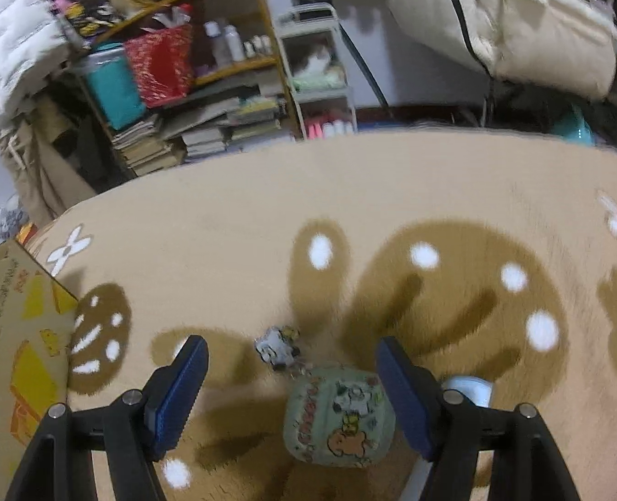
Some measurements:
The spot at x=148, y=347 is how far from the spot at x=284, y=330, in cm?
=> approx 10.8 centimeters
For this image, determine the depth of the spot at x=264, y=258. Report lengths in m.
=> The depth is 0.219 meters.
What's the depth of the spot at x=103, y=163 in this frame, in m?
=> 0.932 meters.
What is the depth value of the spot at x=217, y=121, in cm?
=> Estimated at 88.6 centimeters.
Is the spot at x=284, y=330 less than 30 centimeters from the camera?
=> Yes
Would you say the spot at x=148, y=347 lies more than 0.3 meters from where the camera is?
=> No
